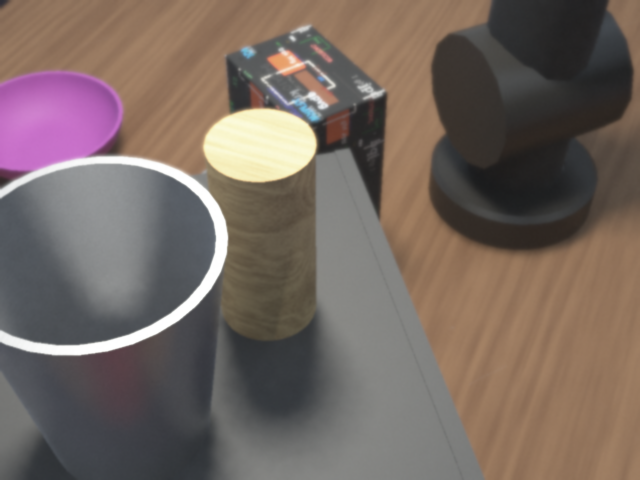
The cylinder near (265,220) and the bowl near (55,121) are 21.7 inches apart.
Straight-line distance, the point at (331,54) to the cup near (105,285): 12.8 inches.
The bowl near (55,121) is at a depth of 33.5 inches.
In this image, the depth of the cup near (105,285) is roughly 14.2 inches.
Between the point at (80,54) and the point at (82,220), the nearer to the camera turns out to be the point at (82,220).
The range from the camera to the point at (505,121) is 25.9 inches.
